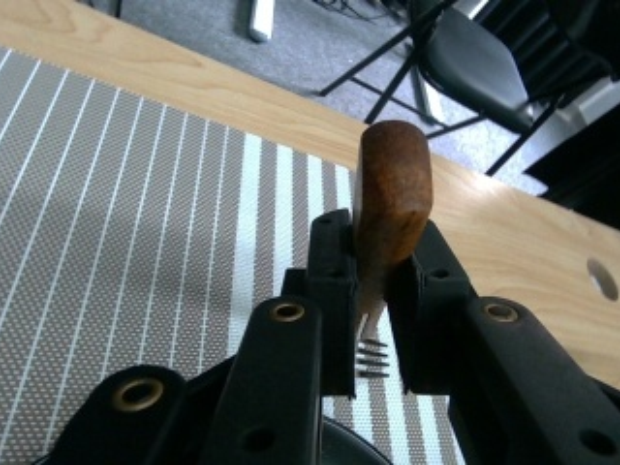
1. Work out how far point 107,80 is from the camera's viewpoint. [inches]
Maybe 9.4 in.
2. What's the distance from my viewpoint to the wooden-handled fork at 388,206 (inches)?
Roughly 2.9 in.
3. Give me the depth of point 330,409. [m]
It's roughly 0.207 m from the lens.
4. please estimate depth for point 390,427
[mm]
Estimated at 219 mm.
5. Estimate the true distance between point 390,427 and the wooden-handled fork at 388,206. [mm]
~184 mm
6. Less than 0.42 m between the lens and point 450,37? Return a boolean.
false
